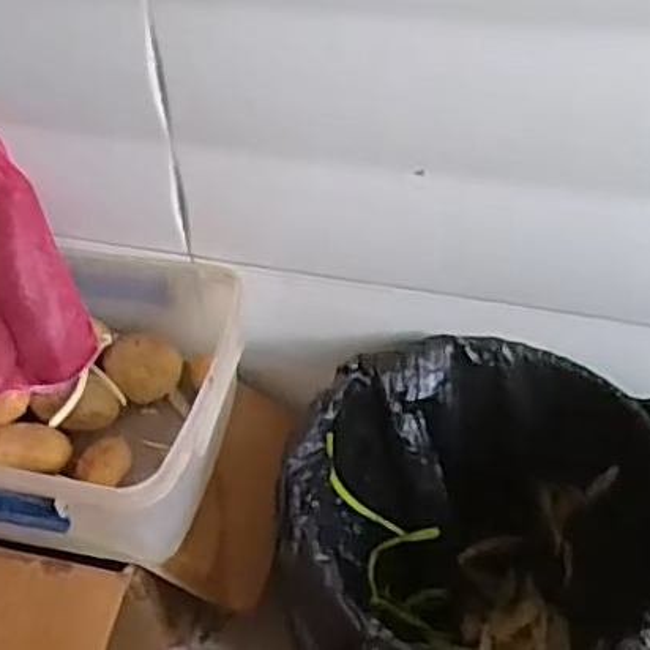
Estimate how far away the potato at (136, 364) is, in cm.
68.5
